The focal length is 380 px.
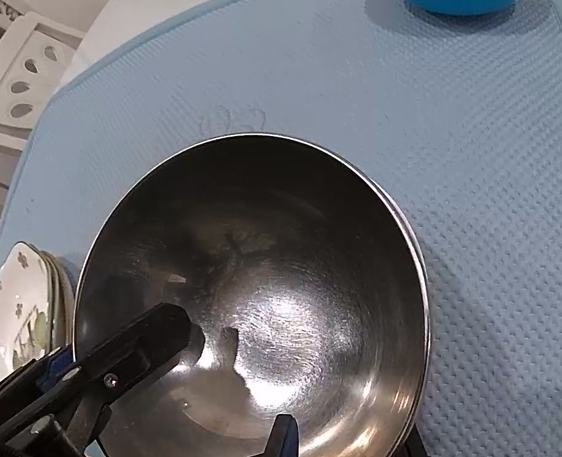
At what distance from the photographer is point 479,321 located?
0.167 meters

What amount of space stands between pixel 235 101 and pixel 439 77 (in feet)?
0.531

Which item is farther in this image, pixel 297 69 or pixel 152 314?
pixel 297 69

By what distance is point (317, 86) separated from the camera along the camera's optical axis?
0.905ft

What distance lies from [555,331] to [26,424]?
0.713 feet

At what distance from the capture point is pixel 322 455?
0.380 feet

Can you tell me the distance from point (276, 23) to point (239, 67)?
2.42 inches

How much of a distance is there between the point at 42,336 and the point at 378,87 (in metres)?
0.353

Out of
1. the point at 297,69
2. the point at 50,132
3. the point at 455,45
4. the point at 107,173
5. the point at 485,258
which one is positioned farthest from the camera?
the point at 50,132

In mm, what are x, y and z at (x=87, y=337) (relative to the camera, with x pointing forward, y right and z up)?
(123, -73, -35)

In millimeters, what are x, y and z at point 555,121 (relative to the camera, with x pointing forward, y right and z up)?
(187, 163, 81)

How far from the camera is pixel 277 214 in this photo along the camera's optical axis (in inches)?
5.36

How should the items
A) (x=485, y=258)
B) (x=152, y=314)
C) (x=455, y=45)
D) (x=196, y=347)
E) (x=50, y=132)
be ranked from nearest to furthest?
(x=152, y=314) → (x=196, y=347) → (x=485, y=258) → (x=455, y=45) → (x=50, y=132)

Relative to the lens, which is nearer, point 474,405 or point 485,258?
point 474,405

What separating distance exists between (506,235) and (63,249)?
1.300 ft

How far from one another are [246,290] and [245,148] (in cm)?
5.9

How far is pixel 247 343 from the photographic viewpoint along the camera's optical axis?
15.2 centimetres

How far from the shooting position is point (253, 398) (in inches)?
5.70

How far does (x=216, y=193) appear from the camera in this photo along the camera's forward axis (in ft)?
0.447

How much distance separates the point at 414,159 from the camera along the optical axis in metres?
0.218

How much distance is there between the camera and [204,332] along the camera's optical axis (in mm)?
150

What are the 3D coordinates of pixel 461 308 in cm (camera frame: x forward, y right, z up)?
(17.4, 9.1, -3.8)
